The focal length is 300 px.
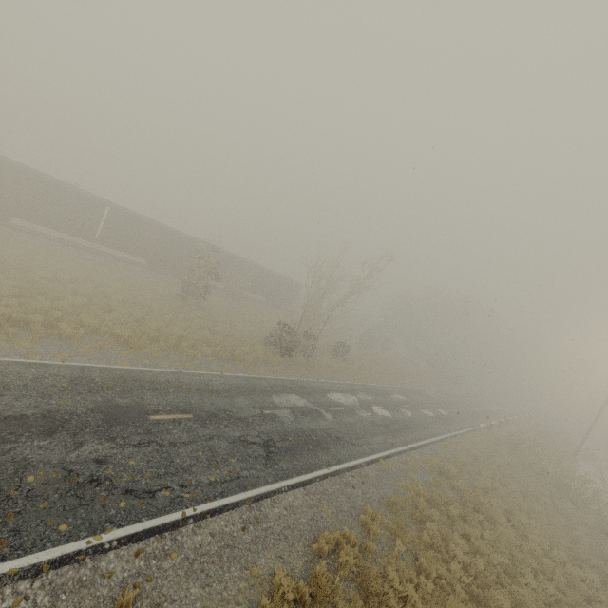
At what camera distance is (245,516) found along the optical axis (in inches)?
326

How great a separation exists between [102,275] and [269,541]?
23173 millimetres

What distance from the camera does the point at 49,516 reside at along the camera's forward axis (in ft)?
19.8

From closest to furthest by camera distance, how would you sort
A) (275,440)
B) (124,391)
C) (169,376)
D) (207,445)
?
(207,445)
(124,391)
(275,440)
(169,376)

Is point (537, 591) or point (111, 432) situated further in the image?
point (537, 591)

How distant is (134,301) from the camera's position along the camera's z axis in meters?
21.2

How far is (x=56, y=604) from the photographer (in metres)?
5.03

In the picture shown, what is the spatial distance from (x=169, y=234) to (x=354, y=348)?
93.6ft

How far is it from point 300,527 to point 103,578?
4.98 metres

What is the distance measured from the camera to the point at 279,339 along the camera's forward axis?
23516 millimetres

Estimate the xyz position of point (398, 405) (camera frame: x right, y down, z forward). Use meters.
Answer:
(7.64, 8.18, 24.58)

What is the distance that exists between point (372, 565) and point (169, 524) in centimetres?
577

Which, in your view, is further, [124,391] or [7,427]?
[124,391]

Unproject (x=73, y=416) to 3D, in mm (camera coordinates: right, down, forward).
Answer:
(-6566, 3208, 8664)

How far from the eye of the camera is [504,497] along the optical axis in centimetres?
1655

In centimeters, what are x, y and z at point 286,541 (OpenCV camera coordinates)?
(-47, 634, 810)

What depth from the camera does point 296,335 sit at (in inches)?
960

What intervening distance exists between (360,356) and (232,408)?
26.9 meters

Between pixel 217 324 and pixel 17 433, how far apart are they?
55.8ft

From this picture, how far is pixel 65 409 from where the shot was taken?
877 centimetres

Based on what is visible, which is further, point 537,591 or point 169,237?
point 169,237

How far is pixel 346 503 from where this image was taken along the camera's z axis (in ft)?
35.0

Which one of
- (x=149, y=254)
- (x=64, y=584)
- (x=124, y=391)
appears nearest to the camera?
(x=64, y=584)
